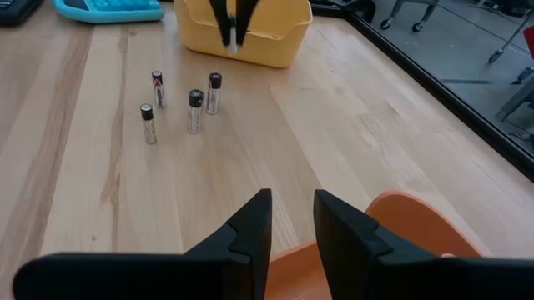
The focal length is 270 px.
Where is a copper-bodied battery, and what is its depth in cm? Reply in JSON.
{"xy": [156, 74], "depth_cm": 27.8}
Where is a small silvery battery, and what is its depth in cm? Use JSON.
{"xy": [215, 77], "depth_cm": 28.6}
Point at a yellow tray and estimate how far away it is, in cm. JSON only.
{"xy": [282, 17], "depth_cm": 47.0}
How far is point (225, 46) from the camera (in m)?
0.342
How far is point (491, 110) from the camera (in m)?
2.166
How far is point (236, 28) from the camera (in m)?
0.328
